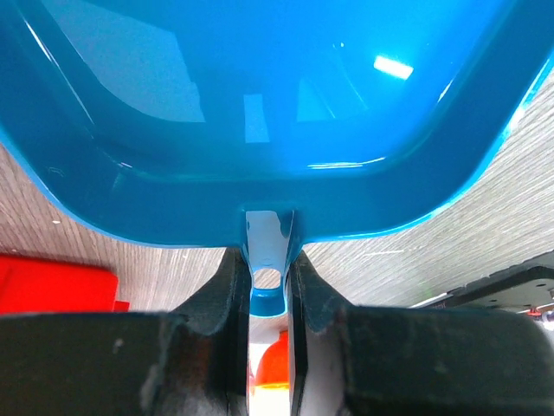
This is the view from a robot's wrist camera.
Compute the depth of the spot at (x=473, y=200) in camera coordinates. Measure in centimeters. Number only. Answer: 16.3
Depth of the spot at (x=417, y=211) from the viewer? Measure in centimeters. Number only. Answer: 10.2
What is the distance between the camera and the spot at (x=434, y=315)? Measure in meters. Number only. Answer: 0.034
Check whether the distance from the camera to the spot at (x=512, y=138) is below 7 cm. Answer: No
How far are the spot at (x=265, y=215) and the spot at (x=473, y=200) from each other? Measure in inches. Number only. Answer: 4.3
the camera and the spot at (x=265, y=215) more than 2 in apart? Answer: Yes
